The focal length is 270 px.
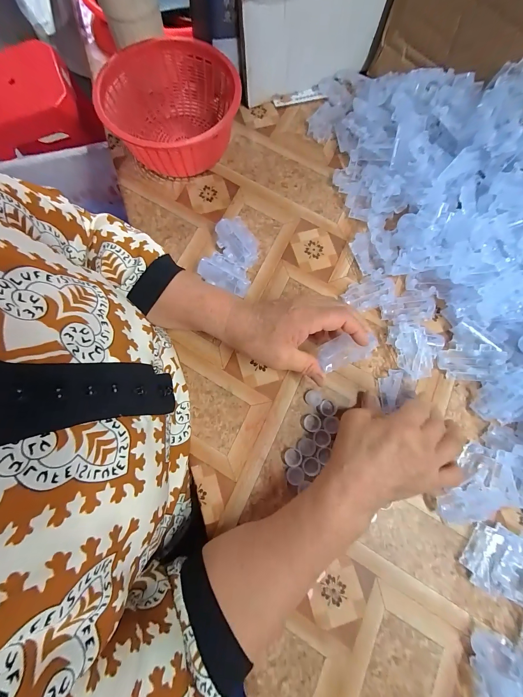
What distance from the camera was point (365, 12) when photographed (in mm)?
384

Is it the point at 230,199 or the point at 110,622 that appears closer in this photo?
the point at 110,622

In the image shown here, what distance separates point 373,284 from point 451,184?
156 millimetres

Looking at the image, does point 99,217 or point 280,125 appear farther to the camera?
point 280,125

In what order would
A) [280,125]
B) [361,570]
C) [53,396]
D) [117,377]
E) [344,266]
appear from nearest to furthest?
[53,396]
[117,377]
[361,570]
[344,266]
[280,125]

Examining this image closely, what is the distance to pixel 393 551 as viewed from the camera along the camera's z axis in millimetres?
304

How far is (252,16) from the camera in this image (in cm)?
35.6

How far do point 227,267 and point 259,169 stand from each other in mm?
191

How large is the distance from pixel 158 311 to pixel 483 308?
383 millimetres

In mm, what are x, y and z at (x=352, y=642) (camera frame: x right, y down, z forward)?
(95, 305, 285)

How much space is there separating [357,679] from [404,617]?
74 mm

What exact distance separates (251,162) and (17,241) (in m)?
0.35

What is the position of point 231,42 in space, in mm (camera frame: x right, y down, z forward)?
(-42, -427, 383)

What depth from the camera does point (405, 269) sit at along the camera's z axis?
1.150ft

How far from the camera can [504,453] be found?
0.31m

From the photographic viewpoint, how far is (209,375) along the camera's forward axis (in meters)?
0.35

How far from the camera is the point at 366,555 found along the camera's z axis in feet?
1.00

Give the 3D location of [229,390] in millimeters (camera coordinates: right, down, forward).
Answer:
(-41, 52, 345)

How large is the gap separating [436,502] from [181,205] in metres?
0.51

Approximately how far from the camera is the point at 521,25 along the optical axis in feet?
1.03

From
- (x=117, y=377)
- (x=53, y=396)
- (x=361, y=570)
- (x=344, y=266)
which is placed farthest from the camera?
(x=344, y=266)

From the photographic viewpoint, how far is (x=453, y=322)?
35.9 cm

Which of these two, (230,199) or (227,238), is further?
(230,199)
